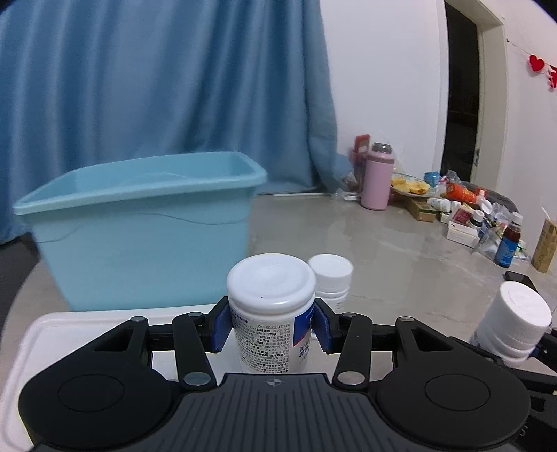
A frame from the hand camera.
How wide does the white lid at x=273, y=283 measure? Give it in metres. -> ~0.043 m
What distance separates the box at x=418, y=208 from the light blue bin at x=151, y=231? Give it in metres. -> ~0.662 m
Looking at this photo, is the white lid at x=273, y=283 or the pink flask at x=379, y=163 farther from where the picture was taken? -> the pink flask
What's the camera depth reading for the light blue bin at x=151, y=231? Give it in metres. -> ~0.248 m
